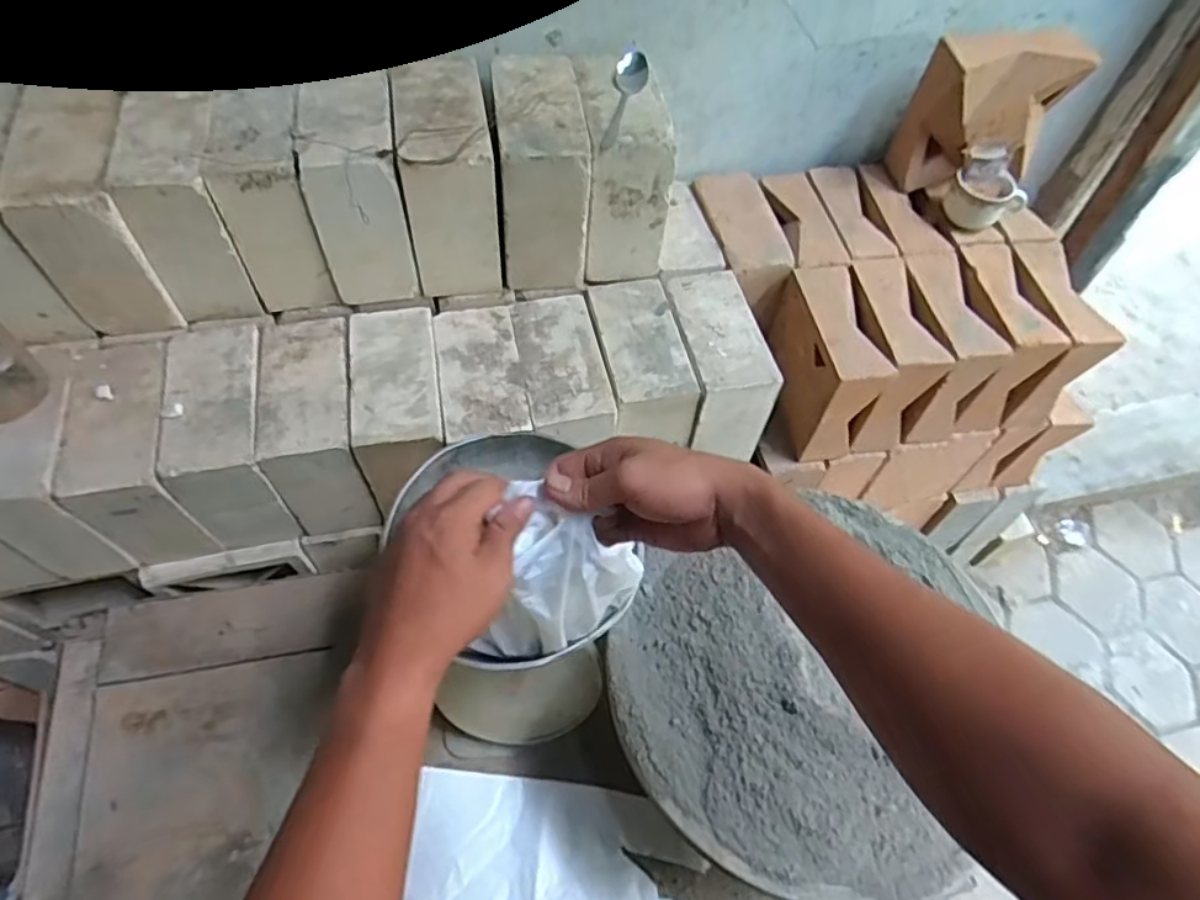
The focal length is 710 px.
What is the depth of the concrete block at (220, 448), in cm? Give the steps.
Edges: (192, 330), (238, 549)
Actual size ≈ 27.8 cm
Size in the image = √((238 - 192)² + (549 - 330)²) = 224 px
Depth = focal length · actual size / size in the image = 710 · 27.8 / 224 = 88.1 cm
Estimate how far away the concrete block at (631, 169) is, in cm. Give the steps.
Edges: (621, 57), (631, 279)
Actual size ≈ 28.5 cm
Size in the image = √((631 - 621)² + (279 - 57)²) = 222 px
Depth = focal length · actual size / size in the image = 710 · 28.5 / 222 = 91.1 cm
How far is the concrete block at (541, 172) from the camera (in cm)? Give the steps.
Edges: (537, 55), (553, 290)
Actual size ≈ 29.4 cm
Size in the image = √((553 - 537)² + (290 - 55)²) = 236 px
Depth = focal length · actual size / size in the image = 710 · 29.4 / 236 = 88.4 cm
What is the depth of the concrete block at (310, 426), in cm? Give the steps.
Edges: (287, 323), (324, 535)
Actual size ≈ 27.6 cm
Size in the image = √((324 - 287)² + (535 - 323)²) = 215 px
Depth = focal length · actual size / size in the image = 710 · 27.6 / 215 = 91.1 cm
